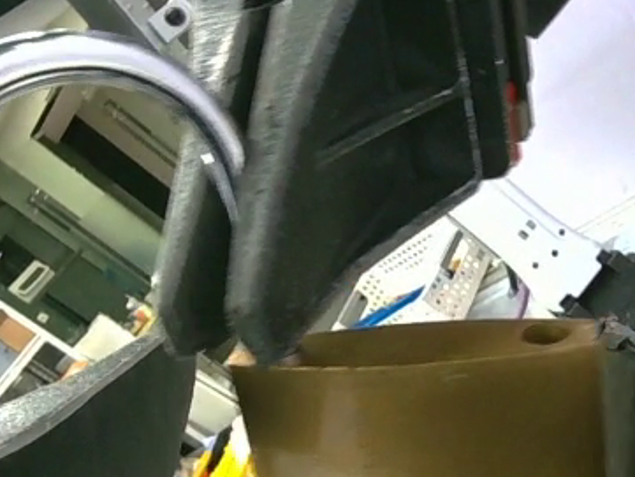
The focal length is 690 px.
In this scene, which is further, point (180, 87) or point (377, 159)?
point (377, 159)

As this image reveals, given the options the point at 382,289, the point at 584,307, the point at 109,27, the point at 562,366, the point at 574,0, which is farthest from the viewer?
the point at 382,289

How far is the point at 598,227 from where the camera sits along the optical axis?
0.861 m

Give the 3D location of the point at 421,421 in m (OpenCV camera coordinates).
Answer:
(0.017, 0.029, 0.108)

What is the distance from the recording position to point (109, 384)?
109 millimetres

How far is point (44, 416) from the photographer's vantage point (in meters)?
0.096

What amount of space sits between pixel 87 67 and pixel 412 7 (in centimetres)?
7.1

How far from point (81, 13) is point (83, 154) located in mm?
5131

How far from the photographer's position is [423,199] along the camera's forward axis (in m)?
0.151

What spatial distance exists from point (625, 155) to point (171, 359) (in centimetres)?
79.9

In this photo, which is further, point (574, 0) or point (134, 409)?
point (574, 0)

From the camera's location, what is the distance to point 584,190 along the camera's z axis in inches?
34.00

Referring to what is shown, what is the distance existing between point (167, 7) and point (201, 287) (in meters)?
0.821

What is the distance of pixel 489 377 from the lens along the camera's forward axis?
103 millimetres

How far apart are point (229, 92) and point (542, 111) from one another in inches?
29.81

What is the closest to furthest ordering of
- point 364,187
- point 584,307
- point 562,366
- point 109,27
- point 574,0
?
point 562,366
point 364,187
point 584,307
point 574,0
point 109,27

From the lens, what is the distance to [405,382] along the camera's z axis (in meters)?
0.107

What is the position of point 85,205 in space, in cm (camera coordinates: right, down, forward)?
(-177.3, -25.4, 553.7)

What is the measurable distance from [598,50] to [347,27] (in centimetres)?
70.7

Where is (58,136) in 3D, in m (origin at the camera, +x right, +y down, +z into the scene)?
(-1.976, -0.784, 5.565)

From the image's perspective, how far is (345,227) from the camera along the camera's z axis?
0.419ft

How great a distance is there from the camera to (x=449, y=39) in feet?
0.474
